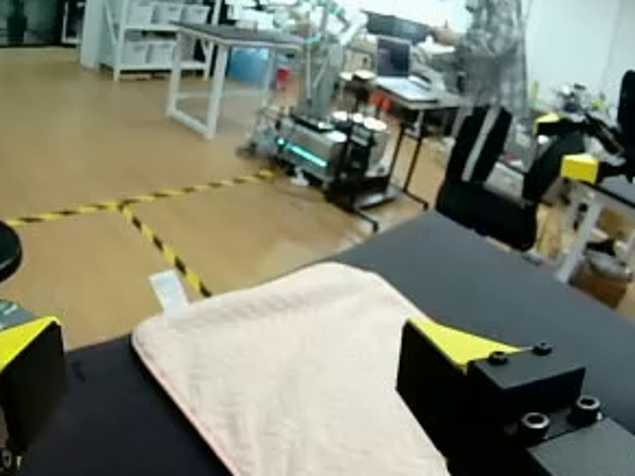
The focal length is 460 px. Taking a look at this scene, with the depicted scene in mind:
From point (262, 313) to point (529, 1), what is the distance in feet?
15.65

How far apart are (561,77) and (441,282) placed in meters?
4.41

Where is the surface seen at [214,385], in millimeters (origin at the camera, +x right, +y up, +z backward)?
(-89, -139, -408)

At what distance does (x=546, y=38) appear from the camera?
157.66 inches

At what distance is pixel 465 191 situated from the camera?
1.86 m

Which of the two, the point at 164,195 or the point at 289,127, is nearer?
the point at 164,195

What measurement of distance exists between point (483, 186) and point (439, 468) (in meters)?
1.71

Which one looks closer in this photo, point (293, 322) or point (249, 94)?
point (293, 322)

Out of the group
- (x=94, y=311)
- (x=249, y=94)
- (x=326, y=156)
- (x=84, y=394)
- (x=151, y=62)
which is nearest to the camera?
(x=84, y=394)

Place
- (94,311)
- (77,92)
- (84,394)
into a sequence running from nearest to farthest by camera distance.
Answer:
1. (84,394)
2. (94,311)
3. (77,92)

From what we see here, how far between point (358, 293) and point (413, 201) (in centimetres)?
213.1

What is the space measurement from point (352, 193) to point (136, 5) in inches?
84.90

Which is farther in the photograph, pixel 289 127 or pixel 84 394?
pixel 289 127

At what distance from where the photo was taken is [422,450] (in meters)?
0.40

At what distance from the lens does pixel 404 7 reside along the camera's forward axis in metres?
4.09

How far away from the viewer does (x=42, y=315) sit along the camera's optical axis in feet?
3.92

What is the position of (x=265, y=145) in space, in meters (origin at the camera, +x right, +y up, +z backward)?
(-0.297, 0.531, -2.607)

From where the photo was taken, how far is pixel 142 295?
56.59 inches

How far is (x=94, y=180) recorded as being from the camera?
6.226 feet

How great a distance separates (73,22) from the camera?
10.971 feet

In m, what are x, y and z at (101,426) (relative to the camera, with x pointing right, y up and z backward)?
(-0.166, -0.164, -0.331)

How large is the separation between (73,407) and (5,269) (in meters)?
0.77

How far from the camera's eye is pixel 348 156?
2385 millimetres
